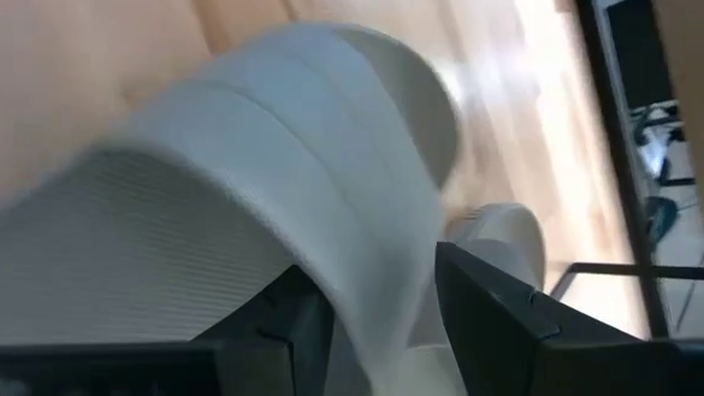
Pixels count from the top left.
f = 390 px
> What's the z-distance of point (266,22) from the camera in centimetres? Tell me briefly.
Point (266,22) is at a depth of 17.4 centimeters.
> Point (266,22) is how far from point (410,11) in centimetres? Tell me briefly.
In the real scene, point (410,11) and point (266,22) are separated by 10.2 centimeters, point to point.
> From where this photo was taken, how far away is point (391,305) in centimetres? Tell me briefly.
The camera is separated from point (391,305) by 10.1 centimeters.
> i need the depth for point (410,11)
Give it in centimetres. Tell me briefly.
Point (410,11) has a depth from the camera of 23.5 centimeters.
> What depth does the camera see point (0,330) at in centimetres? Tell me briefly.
Point (0,330) is at a depth of 11.1 centimeters.
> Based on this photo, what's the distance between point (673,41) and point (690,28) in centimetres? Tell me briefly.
The vector from point (673,41) to point (690,28) has a length of 0.5 centimeters.
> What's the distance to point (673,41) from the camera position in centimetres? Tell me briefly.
The z-distance from the camera to point (673,41) is 11.2 centimeters.
